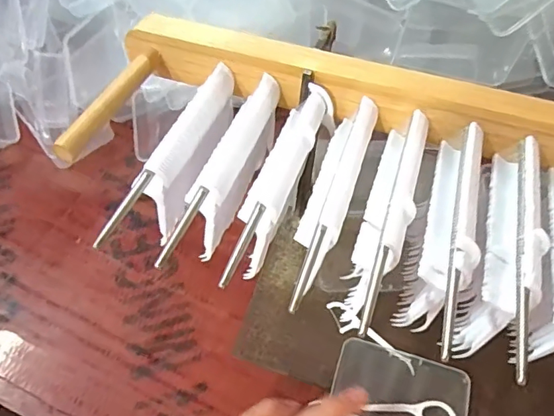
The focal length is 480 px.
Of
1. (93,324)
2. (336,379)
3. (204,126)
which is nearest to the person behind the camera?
(204,126)

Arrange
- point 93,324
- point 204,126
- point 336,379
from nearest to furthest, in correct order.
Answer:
point 204,126 < point 336,379 < point 93,324

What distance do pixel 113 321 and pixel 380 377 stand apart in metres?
0.194

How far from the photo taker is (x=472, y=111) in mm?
250

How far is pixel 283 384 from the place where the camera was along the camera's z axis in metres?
0.330

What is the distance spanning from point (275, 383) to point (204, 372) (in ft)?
0.163

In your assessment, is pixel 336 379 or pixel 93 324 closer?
pixel 336 379

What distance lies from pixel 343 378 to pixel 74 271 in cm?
21.9

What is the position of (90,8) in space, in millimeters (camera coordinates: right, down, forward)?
(-153, -163, 398)

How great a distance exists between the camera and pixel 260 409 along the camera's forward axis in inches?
11.60

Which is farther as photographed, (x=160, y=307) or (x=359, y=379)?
(x=160, y=307)

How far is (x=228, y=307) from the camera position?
0.360 meters

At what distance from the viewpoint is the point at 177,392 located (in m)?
0.330

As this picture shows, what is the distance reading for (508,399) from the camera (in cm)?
32.4

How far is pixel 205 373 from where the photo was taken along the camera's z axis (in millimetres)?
336

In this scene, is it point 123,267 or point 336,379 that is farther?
point 123,267

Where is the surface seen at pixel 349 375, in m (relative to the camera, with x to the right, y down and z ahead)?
(0.049, 0.112, 0.324)

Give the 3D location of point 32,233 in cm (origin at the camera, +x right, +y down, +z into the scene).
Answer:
(-19.8, 2.1, 39.3)

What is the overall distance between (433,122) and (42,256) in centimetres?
30.8

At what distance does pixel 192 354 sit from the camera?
34.3 cm

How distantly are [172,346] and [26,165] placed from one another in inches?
8.33

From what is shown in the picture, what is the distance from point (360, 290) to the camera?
355mm

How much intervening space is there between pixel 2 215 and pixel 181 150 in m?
0.246
